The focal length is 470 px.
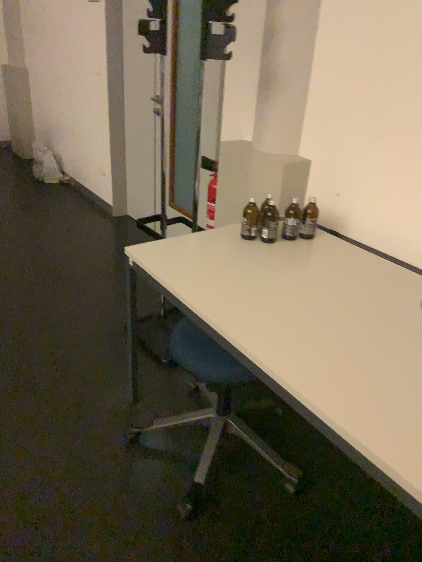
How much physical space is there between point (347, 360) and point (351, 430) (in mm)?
236

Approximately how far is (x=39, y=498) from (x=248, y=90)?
1.94 m

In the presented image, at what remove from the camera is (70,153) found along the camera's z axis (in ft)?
14.3

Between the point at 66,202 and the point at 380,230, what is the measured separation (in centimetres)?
314

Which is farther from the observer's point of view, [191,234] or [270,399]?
[270,399]

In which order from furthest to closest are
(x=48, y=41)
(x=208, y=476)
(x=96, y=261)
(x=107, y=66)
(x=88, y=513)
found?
(x=48, y=41), (x=107, y=66), (x=96, y=261), (x=208, y=476), (x=88, y=513)

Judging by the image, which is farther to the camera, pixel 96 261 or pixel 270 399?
pixel 96 261

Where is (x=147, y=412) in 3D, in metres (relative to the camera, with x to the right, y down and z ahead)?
(-0.26, 0.57, 1.94)

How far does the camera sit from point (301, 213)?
1874 mm

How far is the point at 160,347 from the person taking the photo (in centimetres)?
233

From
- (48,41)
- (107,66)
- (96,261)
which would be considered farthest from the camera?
(48,41)

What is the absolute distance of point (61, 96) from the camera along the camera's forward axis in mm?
4219

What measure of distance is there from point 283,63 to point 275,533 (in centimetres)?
180

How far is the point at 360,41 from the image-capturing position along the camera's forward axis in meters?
1.73

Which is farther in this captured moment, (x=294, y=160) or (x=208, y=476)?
(x=294, y=160)

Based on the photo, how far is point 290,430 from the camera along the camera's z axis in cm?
192

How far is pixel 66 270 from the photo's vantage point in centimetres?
305

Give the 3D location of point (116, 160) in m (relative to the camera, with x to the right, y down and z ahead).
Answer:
(-0.77, -0.94, 3.81)

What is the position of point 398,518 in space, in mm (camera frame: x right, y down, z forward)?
(629, 816, 1565)

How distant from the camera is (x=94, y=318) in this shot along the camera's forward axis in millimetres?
2555

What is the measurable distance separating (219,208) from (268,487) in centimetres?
135

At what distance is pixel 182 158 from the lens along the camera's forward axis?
3.13 metres

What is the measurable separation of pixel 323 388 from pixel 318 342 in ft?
0.59
